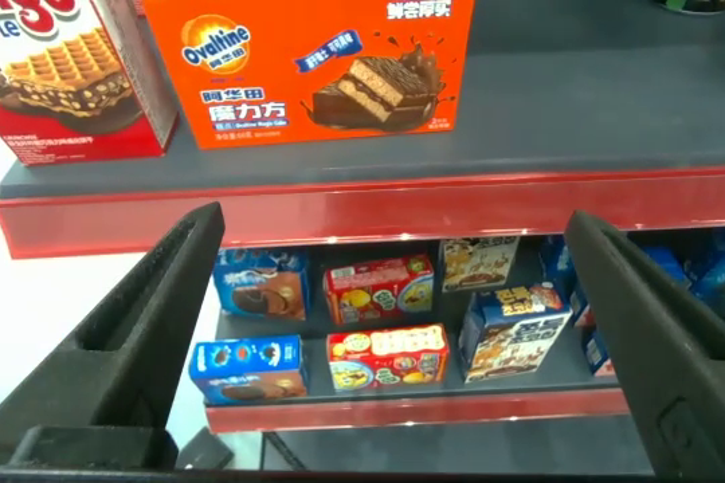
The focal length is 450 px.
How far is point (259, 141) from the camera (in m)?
0.282
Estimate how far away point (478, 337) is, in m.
0.504
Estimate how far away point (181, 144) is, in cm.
28.9
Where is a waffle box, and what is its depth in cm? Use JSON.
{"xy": [54, 69], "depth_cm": 23.4}
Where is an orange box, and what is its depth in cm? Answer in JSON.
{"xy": [304, 69], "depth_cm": 24.7}
